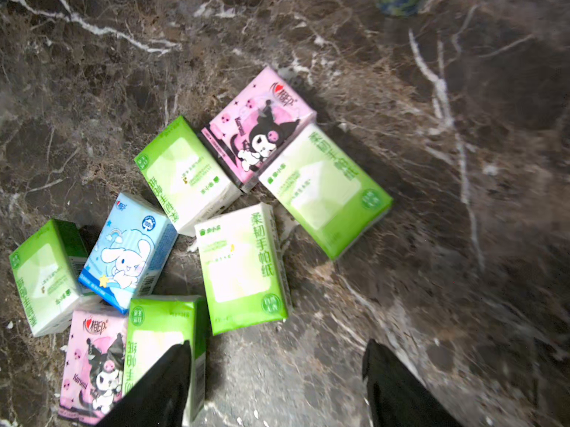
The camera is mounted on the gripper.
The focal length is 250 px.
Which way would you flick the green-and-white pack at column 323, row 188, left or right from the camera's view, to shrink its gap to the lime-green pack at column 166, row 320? Left
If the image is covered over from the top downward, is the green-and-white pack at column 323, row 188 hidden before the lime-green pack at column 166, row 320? Yes
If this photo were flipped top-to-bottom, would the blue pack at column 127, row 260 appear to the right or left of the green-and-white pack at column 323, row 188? Left
